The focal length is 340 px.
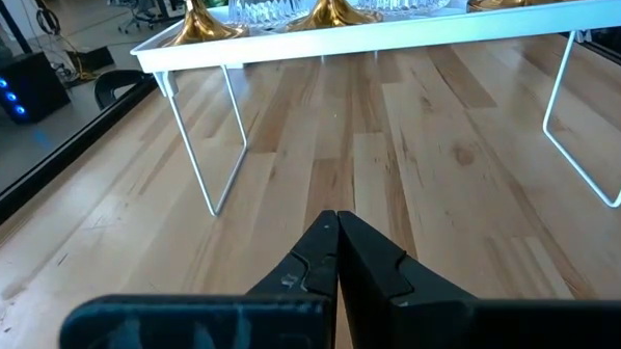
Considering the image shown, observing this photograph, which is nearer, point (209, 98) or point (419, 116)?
point (419, 116)

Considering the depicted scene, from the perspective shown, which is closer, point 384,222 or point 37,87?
point 384,222

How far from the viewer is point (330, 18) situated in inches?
8.75

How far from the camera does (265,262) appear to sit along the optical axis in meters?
0.264

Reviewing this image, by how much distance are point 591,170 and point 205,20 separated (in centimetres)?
34.1

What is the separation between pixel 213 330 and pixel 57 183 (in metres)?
0.477

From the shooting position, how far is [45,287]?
0.274 metres

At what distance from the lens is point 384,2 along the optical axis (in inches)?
11.05

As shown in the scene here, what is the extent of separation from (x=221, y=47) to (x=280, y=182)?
0.518ft

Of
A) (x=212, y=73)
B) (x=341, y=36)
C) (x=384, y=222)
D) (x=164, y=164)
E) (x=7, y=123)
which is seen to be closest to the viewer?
(x=341, y=36)

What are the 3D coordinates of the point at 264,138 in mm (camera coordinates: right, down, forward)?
(-58, -45, 422)

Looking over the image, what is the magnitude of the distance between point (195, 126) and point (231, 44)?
0.283m

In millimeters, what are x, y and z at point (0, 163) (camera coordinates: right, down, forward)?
(-2327, -82, 2461)

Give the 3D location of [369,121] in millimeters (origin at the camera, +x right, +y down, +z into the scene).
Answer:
(73, -67, 420)

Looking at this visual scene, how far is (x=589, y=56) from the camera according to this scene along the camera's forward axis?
1.561ft

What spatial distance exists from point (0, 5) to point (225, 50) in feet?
14.796

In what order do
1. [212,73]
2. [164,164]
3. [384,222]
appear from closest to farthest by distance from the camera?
1. [384,222]
2. [164,164]
3. [212,73]

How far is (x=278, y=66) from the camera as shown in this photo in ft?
2.075

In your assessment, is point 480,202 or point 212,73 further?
point 212,73

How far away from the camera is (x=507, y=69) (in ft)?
1.584

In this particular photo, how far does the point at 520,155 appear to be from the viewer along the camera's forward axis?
1.063ft

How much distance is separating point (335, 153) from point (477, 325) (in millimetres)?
339

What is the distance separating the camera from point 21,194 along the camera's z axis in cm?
37.8
